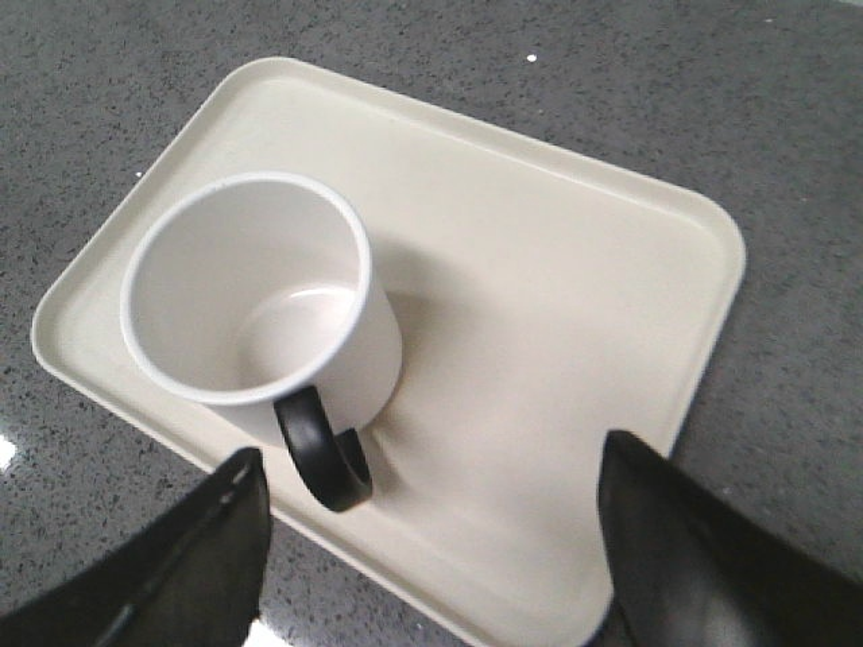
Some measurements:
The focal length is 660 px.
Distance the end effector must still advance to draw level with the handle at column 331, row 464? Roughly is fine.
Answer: Something like 10 centimetres.
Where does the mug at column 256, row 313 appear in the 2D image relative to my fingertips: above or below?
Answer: In the 2D image, the mug at column 256, row 313 is above the fingertips.
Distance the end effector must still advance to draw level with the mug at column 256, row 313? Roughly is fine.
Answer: Something like 20 centimetres.
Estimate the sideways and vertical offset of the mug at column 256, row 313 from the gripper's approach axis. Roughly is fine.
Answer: The sideways and vertical offset from the gripper's axis to the mug at column 256, row 313 is 9 centimetres left and 4 centimetres down.
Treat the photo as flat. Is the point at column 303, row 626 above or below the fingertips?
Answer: In the photo, the point at column 303, row 626 is below the fingertips.
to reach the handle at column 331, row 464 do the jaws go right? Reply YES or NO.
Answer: NO.
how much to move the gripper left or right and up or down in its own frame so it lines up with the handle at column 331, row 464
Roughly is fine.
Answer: It's 4 centimetres left and 6 centimetres down in the gripper's frame.
